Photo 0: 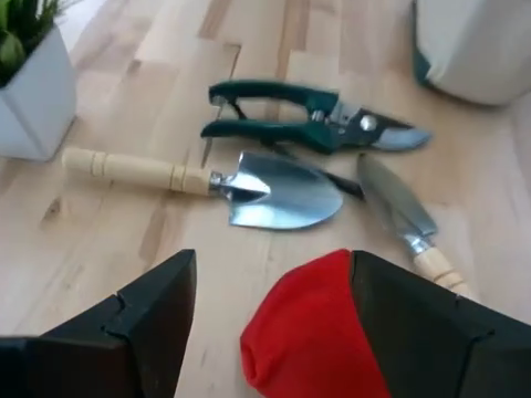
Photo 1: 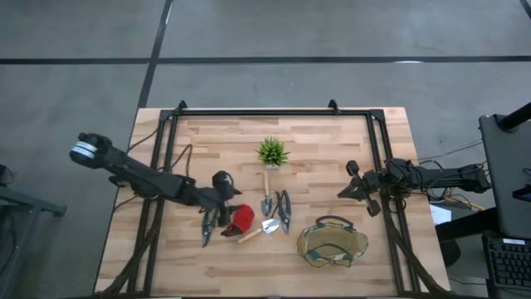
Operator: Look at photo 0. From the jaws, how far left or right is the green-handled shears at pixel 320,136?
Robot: right 4.3 cm
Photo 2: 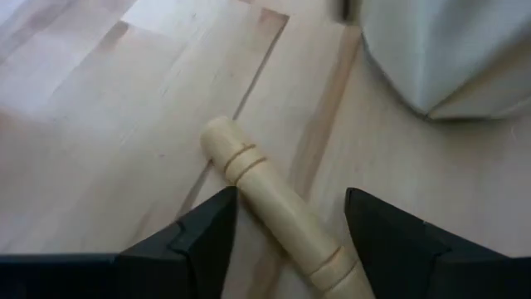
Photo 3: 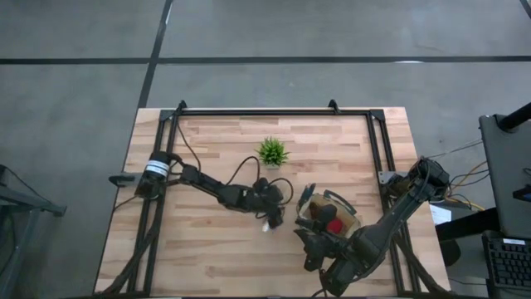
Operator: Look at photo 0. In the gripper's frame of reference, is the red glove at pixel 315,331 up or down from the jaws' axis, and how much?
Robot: down 4.9 cm
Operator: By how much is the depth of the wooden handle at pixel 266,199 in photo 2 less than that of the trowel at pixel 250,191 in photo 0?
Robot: 12.8 cm
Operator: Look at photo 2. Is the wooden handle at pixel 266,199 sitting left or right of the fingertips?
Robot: left
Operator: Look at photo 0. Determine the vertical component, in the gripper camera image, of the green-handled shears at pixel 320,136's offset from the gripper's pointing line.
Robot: up 1.3 cm
